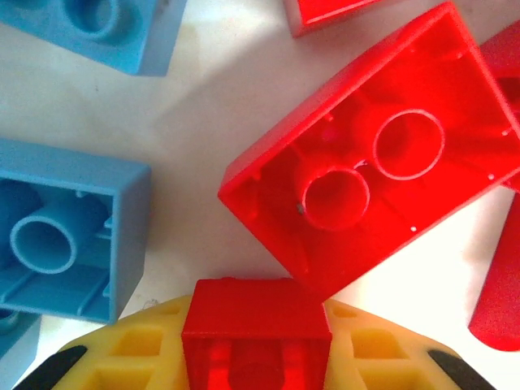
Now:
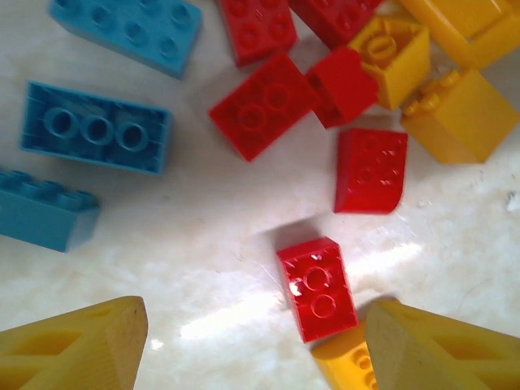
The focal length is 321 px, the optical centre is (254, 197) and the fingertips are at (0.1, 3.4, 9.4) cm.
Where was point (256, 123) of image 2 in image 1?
[344, 213]
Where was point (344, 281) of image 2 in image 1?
out of view
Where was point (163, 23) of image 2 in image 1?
out of view
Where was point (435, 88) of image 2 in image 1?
out of view
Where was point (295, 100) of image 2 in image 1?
[459, 149]
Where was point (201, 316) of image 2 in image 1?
out of view
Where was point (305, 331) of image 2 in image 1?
out of view
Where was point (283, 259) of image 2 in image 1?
out of view
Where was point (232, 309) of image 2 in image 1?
out of view
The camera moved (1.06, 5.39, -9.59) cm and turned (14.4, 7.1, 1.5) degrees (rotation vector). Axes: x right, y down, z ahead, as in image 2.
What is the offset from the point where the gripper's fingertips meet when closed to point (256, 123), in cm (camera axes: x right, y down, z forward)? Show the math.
In image 1: (344, 213)
Lens distortion: small
Without the rotation = (344, 213) rotated by (-14.4, -7.1, -1.5) degrees = (307, 293)
Parallax in y = 293 − 123 = 170 px
Pixels from centre = 293 − 197 = 96 px
Depth = (focal length × move down − pixels from centre × move ahead) ÷ parallax = (321 × 5.39 − 96 × (-9.59)) ÷ 170 = (1730.19 − (-920.64)) ÷ 170 = 2650.83 ÷ 170 = 15.6 cm
Right of the camera = (x − centre x) × depth ÷ focal length = (256 − 254) × 15.6 ÷ 321 = 0.1 cm
Down from the camera = (y − centre y) × depth ÷ focal length = (123 − 197) × 15.6 ÷ 321 = -3.6 cm
Offset = (right, down, depth) − fingertips = (0.1, -3.6, 15.6) − (0.1, 3.4, 9.4) = (0.0, -7.0, 6.2) cm
Would the fingertips close on that exact spot? no
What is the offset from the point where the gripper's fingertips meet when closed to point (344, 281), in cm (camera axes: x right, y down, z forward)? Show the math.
In image 1: out of view, so can't triangulate
Estimated depth ≈ 16.8 cm
Right of the camera = (x − centre x) × depth ÷ focal length = (344 − 254) × 16.8 ÷ 321 = 4.7 cm
Down from the camera = (y − centre y) × depth ÷ focal length = (281 − 197) × 16.8 ÷ 321 = 4.4 cm
Offset = (right, down, depth) − fingertips = (4.7, 4.4, 16.8) − (0.1, 3.4, 9.4) = (4.6, 1.0, 7.4) cm
Would the fingertips close on that exact spot? no
